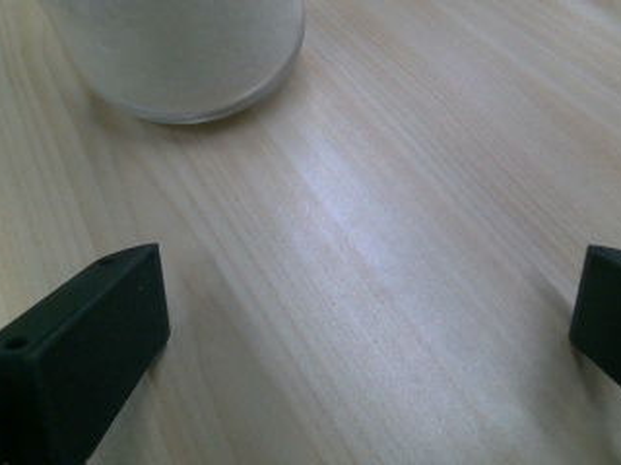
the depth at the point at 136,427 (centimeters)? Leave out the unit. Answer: 12.3
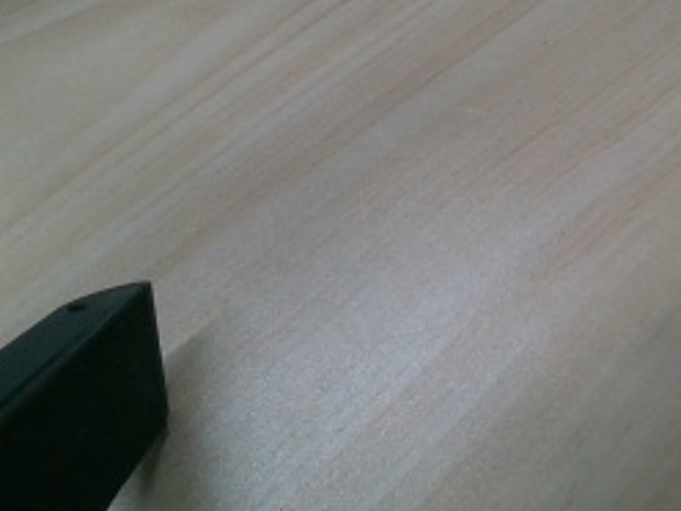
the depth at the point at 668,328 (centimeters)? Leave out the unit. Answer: 14.3
